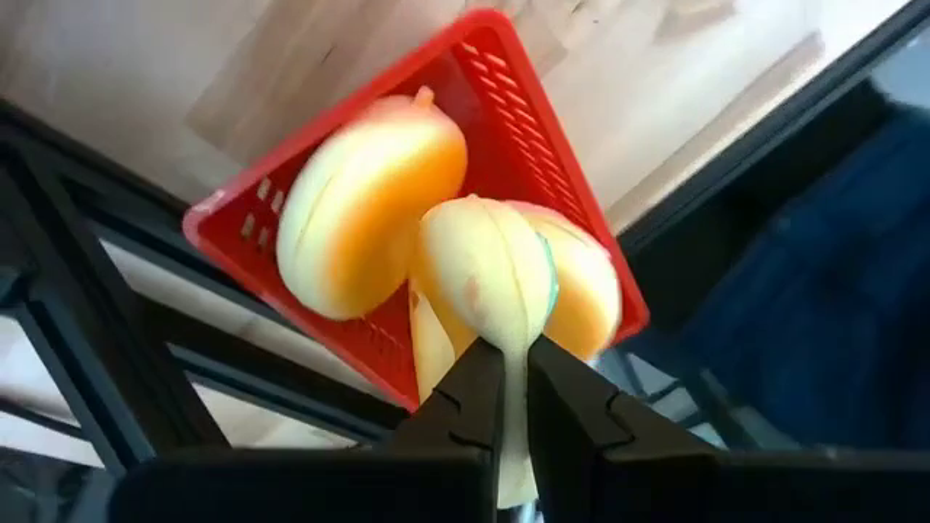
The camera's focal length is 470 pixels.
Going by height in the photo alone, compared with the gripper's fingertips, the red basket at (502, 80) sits higher.
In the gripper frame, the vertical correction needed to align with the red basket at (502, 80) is 60 mm up.
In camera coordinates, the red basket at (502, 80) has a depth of 154 mm.
